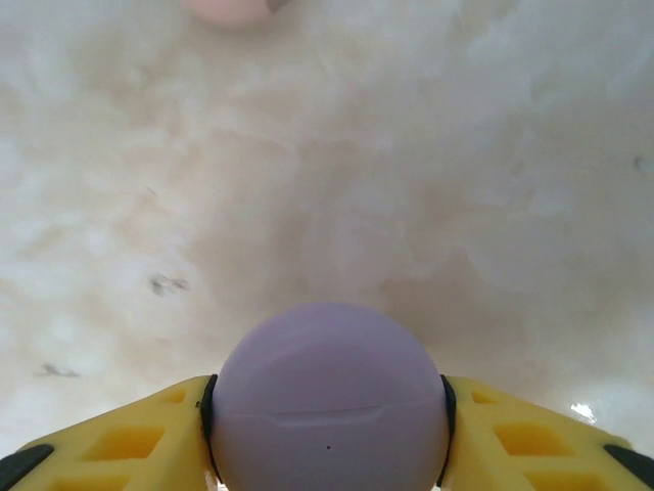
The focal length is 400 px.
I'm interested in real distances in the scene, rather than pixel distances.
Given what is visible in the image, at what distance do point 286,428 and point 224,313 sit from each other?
0.065 m

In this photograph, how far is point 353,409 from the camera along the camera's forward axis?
0.076 meters

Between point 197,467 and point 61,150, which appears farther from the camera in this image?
point 61,150

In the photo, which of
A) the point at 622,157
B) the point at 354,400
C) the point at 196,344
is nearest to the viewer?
the point at 354,400

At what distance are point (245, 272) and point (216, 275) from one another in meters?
0.010

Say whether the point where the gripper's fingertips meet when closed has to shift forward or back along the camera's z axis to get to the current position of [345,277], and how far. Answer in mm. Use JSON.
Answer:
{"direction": "forward", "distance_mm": 34}

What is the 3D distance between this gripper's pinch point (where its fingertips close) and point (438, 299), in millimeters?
49

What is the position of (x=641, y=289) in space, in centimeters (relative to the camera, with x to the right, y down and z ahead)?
(9.1, 1.2, 11.5)

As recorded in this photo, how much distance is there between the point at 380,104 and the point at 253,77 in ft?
0.139

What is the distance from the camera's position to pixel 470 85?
0.395ft

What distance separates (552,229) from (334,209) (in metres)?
0.065

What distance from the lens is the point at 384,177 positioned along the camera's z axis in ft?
0.410

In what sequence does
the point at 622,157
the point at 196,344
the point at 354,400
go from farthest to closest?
the point at 196,344 → the point at 622,157 → the point at 354,400

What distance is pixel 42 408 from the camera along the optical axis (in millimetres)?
145

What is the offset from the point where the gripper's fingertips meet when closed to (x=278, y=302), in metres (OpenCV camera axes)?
(-0.016, -0.018, 0.038)

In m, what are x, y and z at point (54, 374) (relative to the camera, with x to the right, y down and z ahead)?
(-0.099, 0.045, 0.144)

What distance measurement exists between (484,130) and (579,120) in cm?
2.7

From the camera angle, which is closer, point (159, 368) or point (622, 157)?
point (622, 157)

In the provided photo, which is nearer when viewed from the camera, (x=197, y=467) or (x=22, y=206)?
(x=197, y=467)

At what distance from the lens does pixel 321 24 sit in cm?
12.6

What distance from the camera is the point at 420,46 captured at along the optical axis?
122 millimetres

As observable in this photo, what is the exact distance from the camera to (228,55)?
131 millimetres

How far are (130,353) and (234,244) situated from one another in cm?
5.4

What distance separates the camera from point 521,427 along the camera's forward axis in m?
0.069

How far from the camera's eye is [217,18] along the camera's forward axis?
123 millimetres

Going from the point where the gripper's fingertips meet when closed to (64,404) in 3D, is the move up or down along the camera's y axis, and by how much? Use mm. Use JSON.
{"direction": "down", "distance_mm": 21}

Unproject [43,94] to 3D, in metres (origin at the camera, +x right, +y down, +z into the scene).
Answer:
(-0.101, -0.055, 0.142)
